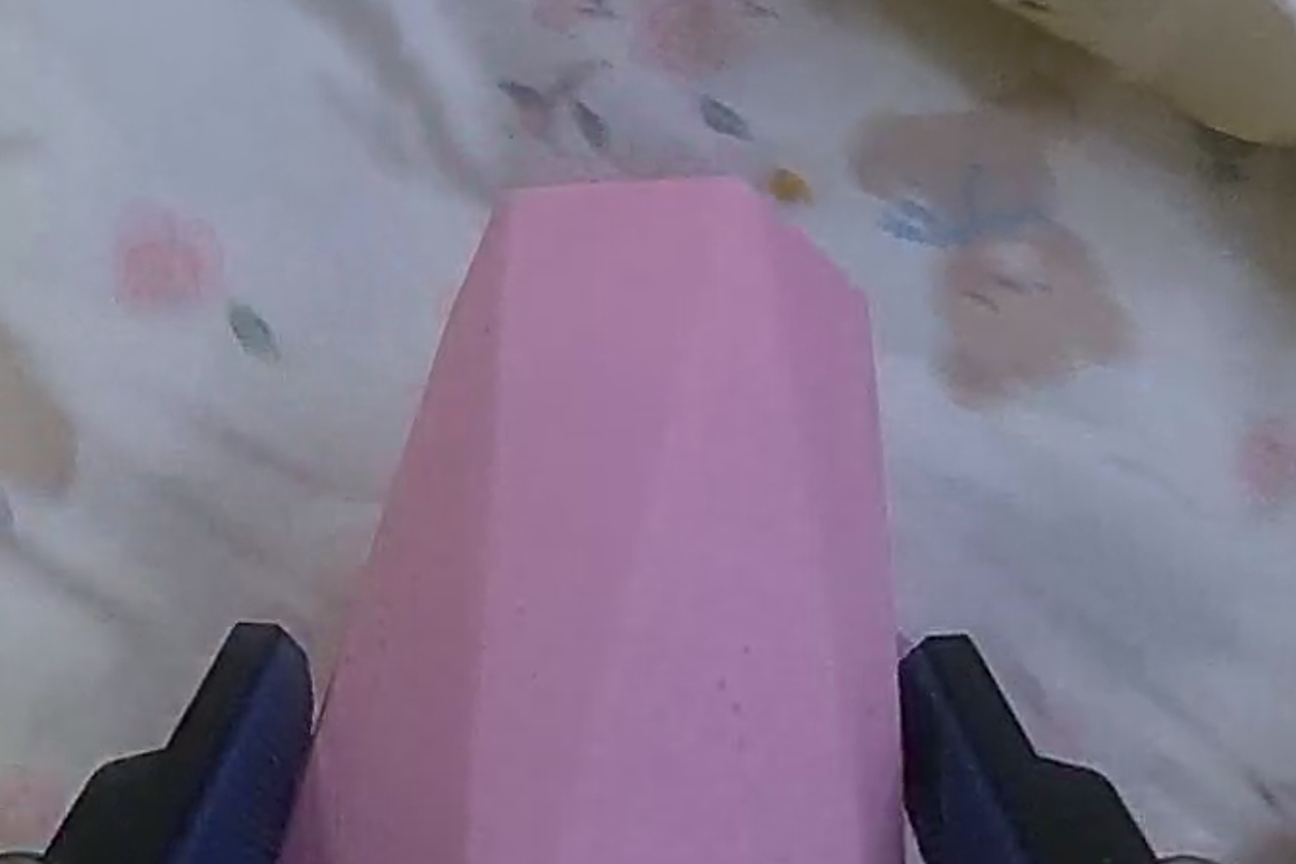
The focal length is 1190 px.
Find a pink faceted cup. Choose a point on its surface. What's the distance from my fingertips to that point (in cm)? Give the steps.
Where the fingertips would meet: pixel (595, 662), depth ~ 13.1 cm
Pink faceted cup: pixel (621, 679), depth ~ 9.8 cm
Ahead = object depth - fingertip depth = 9.8 - 13.1 = -3.3 cm
Right of the fingertips ~ 0.2 cm
Down from the fingertips ~ -0.7 cm
Distance = sqrt(ahead**2 + right**2 + down**2) = sqrt((-3.3)**2 + 0.2**2 + (-0.7)**2) = 3.4 cm
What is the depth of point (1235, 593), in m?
0.20
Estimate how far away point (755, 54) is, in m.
0.22
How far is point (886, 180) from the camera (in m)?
0.21
